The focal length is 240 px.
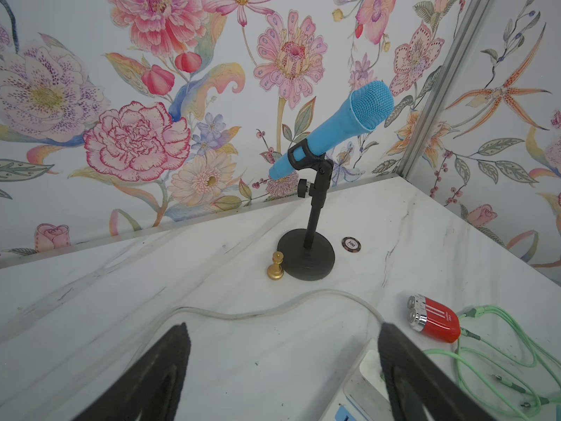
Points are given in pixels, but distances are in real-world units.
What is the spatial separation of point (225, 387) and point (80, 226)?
0.357 metres

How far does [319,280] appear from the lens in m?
0.423

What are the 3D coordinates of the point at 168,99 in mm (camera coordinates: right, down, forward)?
(-180, -167, 380)

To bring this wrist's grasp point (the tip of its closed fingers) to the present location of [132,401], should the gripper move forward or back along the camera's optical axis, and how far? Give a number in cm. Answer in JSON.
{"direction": "back", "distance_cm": 3.2}

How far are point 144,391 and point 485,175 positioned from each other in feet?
2.673

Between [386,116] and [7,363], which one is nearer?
[386,116]

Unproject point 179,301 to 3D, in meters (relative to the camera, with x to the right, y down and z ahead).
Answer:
(-0.152, 0.128, 0.364)

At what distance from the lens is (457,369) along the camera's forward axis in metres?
0.335

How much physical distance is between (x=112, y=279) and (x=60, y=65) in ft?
0.937

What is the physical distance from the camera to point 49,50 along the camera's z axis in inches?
11.49

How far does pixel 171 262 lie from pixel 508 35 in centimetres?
86.1

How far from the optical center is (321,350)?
0.335 metres

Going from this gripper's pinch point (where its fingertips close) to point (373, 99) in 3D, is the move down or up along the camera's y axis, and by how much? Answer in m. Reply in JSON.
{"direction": "up", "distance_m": 0.161}

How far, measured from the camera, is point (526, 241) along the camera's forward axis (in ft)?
1.864

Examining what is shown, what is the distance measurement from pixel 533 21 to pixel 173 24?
2.390ft

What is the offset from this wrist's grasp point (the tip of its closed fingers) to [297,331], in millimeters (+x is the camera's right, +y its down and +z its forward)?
(23, 118, 254)

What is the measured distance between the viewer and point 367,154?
27.01 inches

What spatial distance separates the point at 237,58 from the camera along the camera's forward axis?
39.2 cm

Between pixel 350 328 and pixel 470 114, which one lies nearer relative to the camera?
pixel 350 328

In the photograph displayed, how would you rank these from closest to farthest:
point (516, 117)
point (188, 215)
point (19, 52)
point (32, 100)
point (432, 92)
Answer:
point (19, 52)
point (32, 100)
point (188, 215)
point (516, 117)
point (432, 92)

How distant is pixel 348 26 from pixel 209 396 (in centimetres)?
60.3

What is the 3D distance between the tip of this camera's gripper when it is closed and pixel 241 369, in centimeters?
25.9

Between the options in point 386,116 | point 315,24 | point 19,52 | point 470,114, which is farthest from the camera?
point 470,114

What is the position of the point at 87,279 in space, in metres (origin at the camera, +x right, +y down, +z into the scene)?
(-0.297, 0.098, 0.372)

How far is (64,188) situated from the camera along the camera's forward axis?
1.250 ft

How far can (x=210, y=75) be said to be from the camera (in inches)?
15.25
